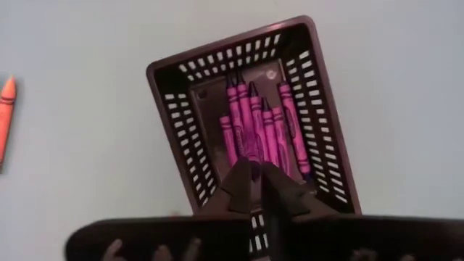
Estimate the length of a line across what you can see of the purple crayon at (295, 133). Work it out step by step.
True size ≈ 7.6 cm
Opposite edges: (282, 82), (306, 173)
Size in the image = √((306 − 282)² + (173 − 82)²) = 94 px
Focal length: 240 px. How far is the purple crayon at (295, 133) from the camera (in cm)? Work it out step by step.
Depth = focal length × true size / size in the image = 240 × 7.6 / 94 = 19.4 cm
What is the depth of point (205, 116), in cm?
20.4
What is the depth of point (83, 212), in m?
0.227
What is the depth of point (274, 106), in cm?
20.0
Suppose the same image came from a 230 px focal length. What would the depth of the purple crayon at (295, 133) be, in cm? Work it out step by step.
Depth = focal length × true size / size in the image = 230 × 7.6 / 94 = 18.6 cm
